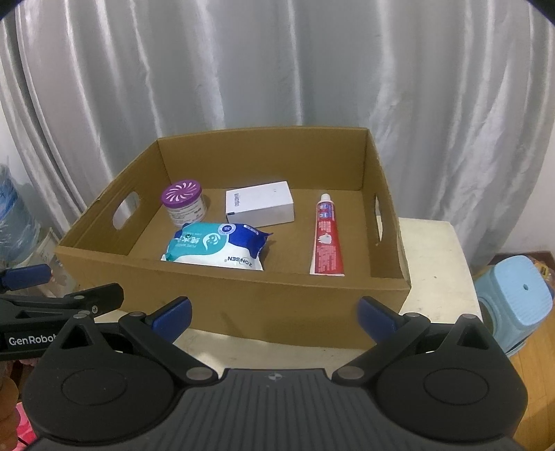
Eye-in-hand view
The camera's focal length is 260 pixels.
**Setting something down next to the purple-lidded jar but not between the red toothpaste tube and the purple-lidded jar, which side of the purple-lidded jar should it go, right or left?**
left

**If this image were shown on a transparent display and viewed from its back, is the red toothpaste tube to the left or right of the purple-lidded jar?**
left

